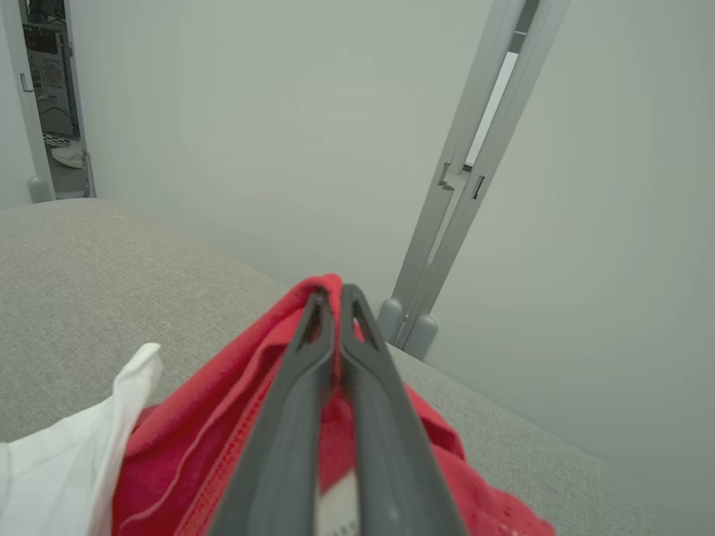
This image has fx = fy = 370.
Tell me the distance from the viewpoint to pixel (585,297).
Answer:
approximately 0.543 metres
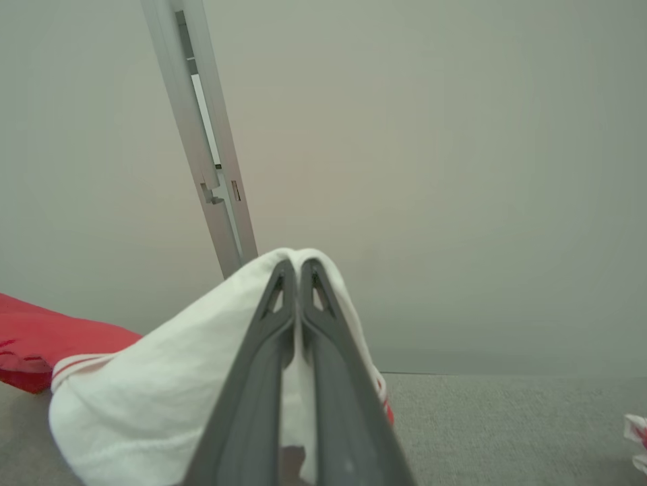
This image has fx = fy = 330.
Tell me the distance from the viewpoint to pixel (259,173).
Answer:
approximately 0.516 metres
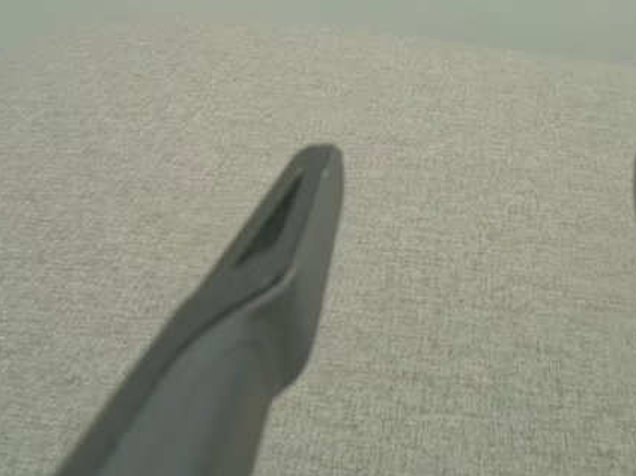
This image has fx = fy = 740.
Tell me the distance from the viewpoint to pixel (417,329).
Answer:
approximately 0.258 metres
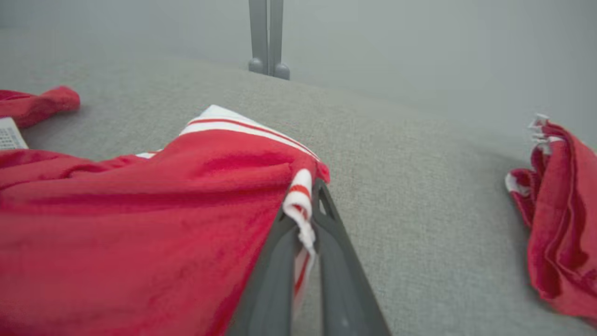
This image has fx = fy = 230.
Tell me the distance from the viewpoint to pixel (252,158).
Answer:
approximately 0.159 metres
